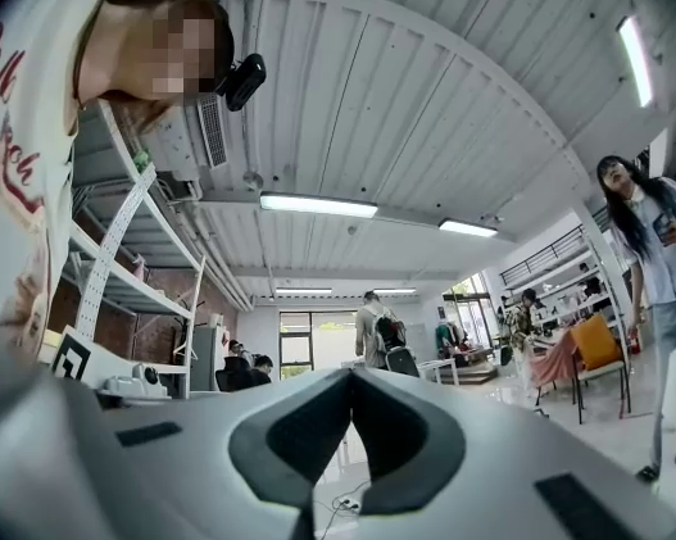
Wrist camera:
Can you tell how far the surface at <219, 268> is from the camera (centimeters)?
303.7 cm.

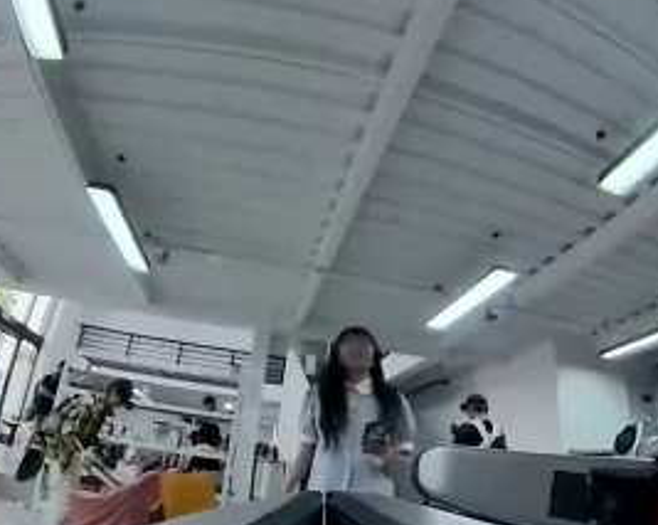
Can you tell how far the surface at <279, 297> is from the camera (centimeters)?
445.0 cm.

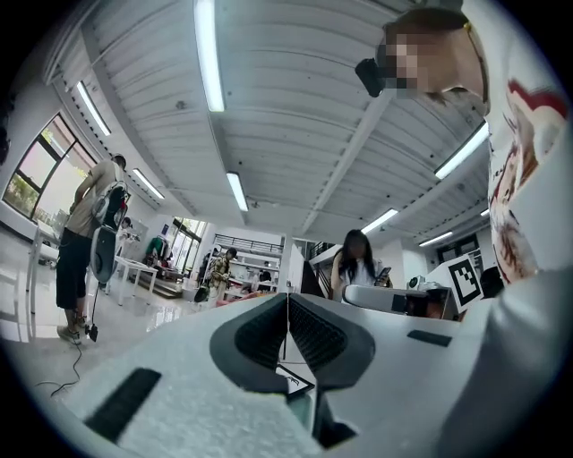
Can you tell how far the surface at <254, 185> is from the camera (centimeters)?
280.5 cm.

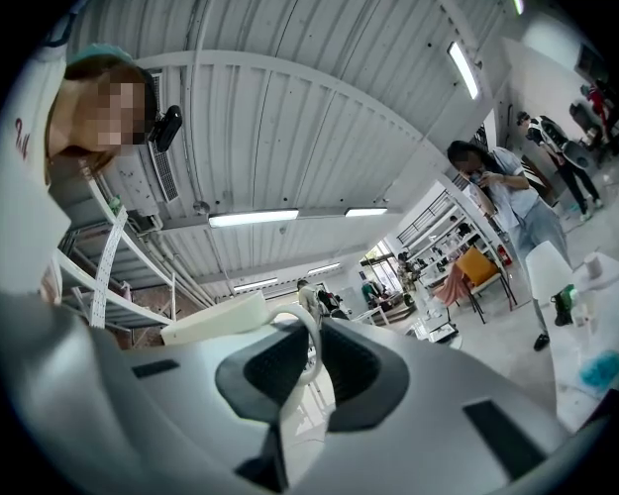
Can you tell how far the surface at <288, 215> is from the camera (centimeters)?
213.8 cm.

